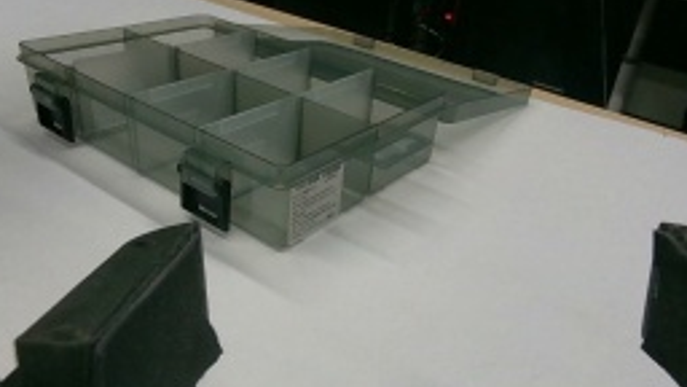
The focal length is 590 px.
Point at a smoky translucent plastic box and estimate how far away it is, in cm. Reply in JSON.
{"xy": [272, 119], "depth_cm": 27.7}
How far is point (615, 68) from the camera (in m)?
1.710
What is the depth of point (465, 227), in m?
0.282
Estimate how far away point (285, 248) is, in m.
0.250
